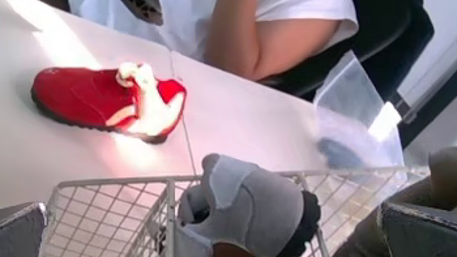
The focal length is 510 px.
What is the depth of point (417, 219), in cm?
8.9
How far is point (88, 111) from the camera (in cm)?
50.0
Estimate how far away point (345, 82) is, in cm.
71.6
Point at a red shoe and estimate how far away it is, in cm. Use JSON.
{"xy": [126, 102], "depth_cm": 51.0}
